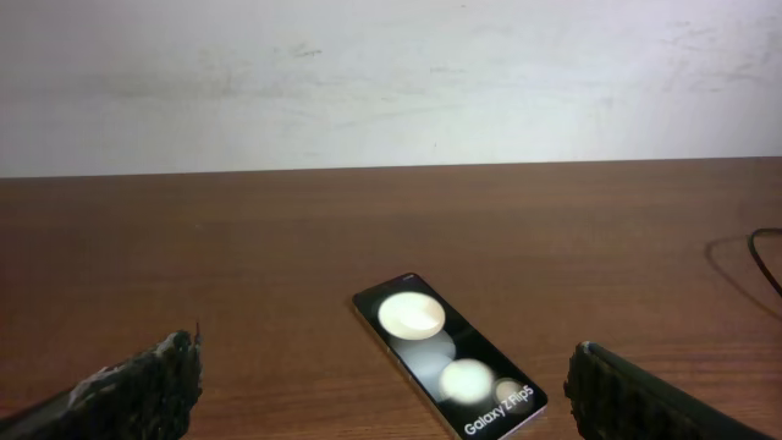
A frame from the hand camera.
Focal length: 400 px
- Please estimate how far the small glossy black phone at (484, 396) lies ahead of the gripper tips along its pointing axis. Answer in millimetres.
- about 124 millimetres
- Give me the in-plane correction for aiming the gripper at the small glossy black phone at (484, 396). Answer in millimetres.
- right by 66 millimetres, then down by 160 millimetres
